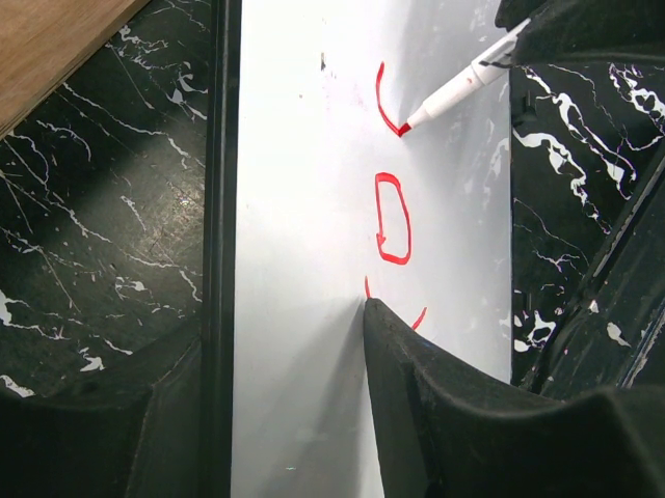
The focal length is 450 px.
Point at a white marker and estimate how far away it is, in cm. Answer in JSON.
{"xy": [489, 64], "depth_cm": 14.7}
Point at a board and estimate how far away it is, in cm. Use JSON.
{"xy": [6, 47], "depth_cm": 26.9}
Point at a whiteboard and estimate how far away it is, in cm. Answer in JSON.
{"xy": [321, 155], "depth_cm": 12.9}
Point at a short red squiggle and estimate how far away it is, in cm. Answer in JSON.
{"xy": [403, 129], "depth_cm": 17.1}
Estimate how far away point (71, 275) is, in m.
0.283
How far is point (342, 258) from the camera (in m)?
0.137
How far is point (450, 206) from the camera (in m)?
0.220
